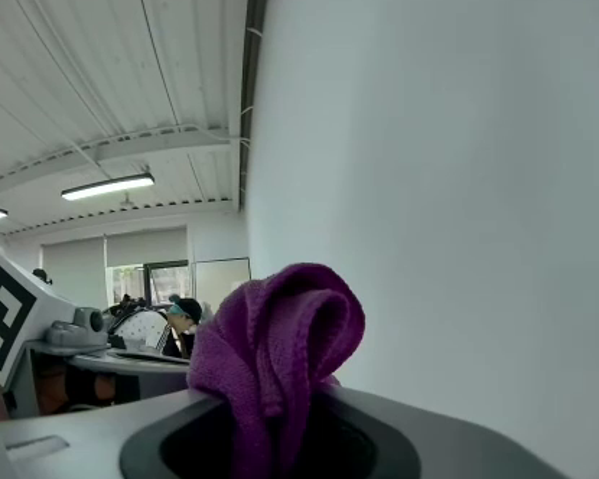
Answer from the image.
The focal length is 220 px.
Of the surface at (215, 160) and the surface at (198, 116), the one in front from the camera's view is the surface at (198, 116).
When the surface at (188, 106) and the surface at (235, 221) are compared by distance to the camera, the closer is the surface at (188, 106).
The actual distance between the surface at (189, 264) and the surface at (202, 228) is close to 0.69 metres.
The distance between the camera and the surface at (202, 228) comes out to 3.72 metres.
